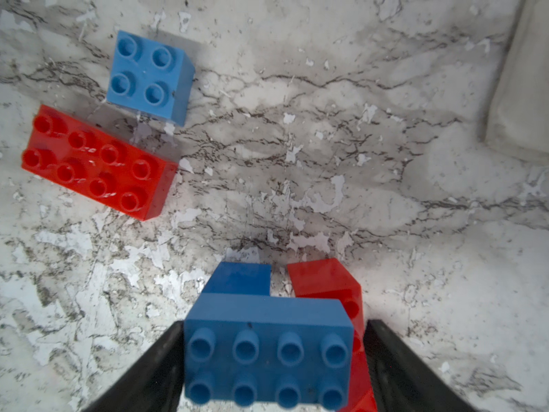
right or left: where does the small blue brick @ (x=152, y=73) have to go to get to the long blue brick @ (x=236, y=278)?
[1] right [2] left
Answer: 1
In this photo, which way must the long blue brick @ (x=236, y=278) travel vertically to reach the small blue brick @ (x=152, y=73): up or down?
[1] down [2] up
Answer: 2
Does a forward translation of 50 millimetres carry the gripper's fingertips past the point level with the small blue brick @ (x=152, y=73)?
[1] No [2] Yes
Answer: 1
